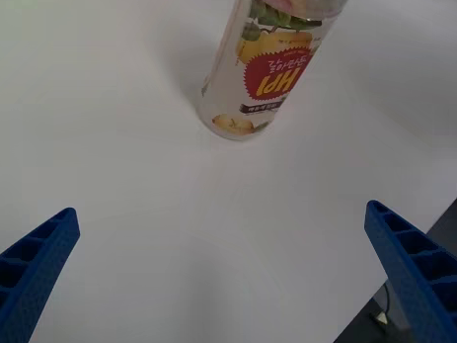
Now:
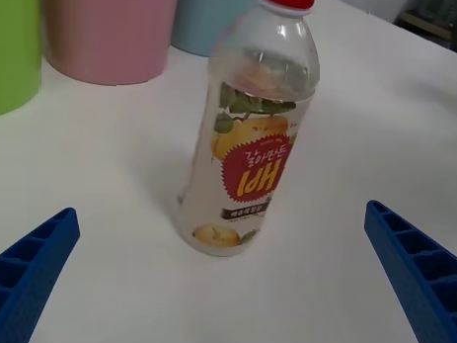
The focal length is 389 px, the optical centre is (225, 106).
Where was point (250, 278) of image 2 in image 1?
[259, 160]
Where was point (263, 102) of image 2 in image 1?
[291, 19]
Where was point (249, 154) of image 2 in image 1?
[271, 62]
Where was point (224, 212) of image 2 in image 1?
[243, 106]
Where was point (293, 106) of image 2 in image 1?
[319, 24]
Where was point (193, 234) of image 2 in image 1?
[213, 121]
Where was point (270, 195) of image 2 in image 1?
[286, 95]
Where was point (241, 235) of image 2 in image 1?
[255, 125]
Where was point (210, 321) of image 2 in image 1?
[223, 192]
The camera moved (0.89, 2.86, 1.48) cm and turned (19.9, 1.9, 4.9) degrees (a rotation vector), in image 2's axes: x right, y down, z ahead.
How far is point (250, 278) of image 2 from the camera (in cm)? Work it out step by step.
In image 1: (259, 160)
Lens distortion: small
With the camera's turn undone = (259, 160) rotated by (-19.9, -1.9, -4.9) degrees = (260, 307)
Parallax in y = 307 - 278 = 29 px
Pixels from centre = 307 - 106 = 201 px
Depth = (focal length * move down - pixels from centre * move ahead) / parallax = (389 * 2.86 - 201 * 1.48) / 29 = (1112.54 - 297.48) / 29 = 815.06 / 29 = 28.1 cm
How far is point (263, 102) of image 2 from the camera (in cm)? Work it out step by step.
In image 1: (291, 19)
Lens distortion: small
With the camera's turn undone = (291, 19) rotated by (-19.9, -1.9, -4.9) degrees = (275, 151)
Parallax in y = 151 - 102 = 49 px
Pixels from centre = 151 - 106 = 45 px
Depth = (focal length * move down - pixels from centre * move ahead) / parallax = (389 * 2.86 - 45 * 1.48) / 49 = (1112.54 - 66.6) / 49 = 1045.94 / 49 = 21.3 cm
